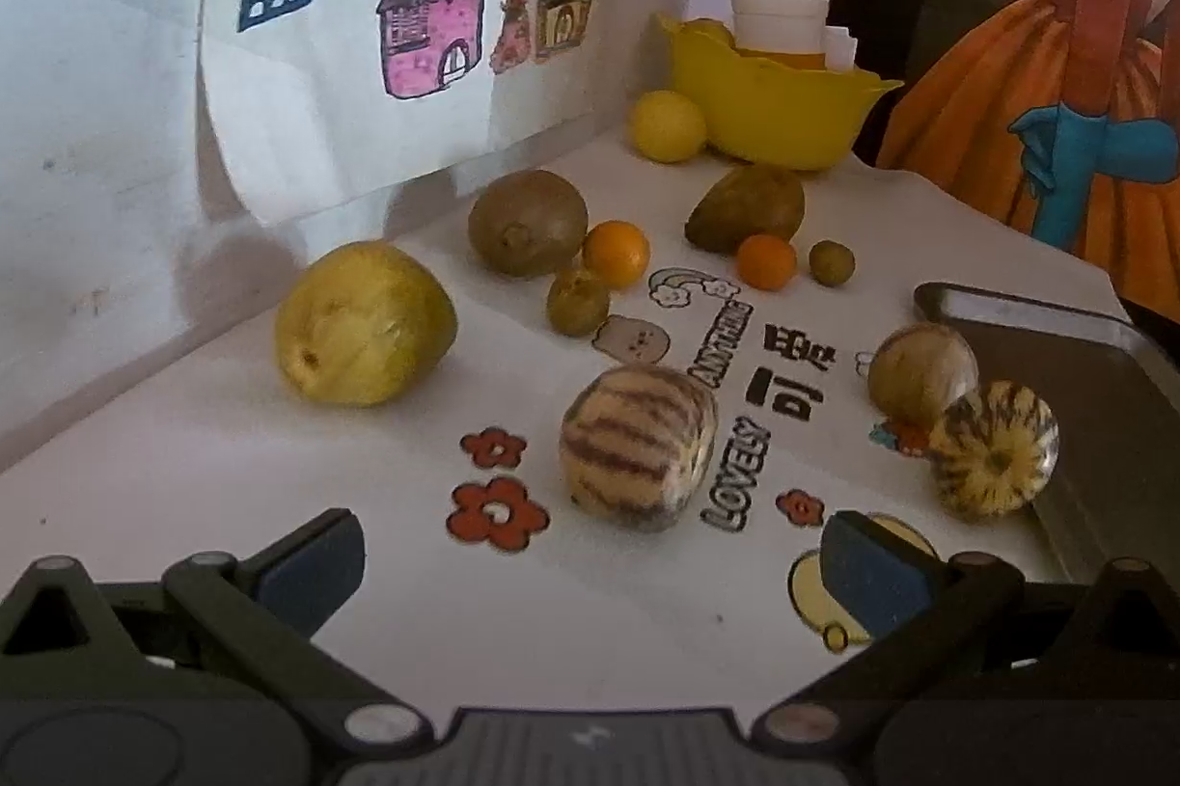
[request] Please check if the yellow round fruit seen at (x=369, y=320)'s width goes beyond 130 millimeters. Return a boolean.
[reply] false
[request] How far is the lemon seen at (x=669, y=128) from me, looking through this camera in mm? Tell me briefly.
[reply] 530 millimeters from the camera.
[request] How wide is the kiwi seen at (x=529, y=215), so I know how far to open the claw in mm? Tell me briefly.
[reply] Just about 57 millimeters.
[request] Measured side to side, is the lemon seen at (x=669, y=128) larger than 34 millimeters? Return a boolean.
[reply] true
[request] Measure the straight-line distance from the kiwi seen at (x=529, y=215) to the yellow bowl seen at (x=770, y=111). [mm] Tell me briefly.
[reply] They're about 297 millimeters apart.
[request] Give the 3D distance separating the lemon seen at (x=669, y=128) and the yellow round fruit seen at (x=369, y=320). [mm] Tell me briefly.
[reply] 374 millimeters
